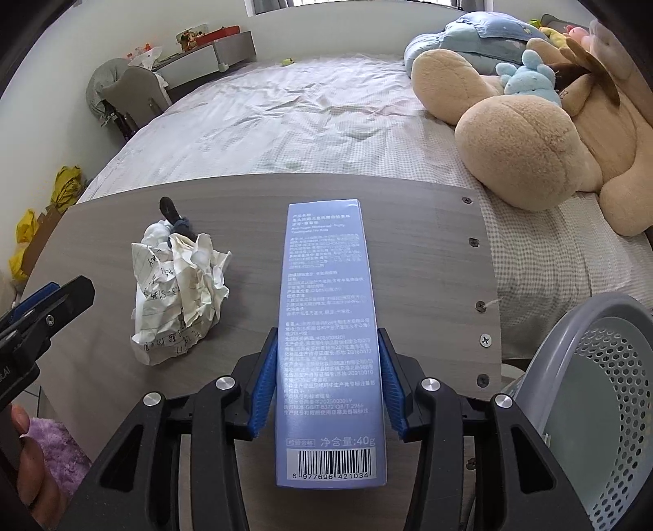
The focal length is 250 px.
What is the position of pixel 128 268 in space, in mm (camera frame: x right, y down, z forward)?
(-194, -11, 188)

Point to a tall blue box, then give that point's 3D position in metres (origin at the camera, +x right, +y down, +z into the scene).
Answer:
[327, 327], at (0.000, 0.021, 0.108)

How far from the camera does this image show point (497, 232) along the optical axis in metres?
0.286

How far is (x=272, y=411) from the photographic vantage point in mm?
117

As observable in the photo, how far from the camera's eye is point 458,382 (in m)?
0.115

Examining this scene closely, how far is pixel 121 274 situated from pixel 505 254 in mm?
453

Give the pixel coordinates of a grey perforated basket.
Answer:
(571, 347)

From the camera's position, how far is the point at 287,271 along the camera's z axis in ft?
0.409

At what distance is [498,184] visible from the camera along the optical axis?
0.869 ft

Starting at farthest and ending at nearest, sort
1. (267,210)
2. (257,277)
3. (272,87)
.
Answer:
(272,87) → (267,210) → (257,277)

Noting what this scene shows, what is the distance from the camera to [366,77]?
0.682 m

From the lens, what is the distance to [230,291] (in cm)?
16.1

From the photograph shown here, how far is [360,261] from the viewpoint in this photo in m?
0.125

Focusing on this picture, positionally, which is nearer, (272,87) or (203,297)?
(203,297)

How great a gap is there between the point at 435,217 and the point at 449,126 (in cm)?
45.2

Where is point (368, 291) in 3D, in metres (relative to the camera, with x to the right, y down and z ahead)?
(0.019, 0.006, 0.116)

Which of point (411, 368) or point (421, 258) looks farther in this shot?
point (421, 258)

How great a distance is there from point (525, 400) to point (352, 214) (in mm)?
143

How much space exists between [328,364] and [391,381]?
1.06 inches
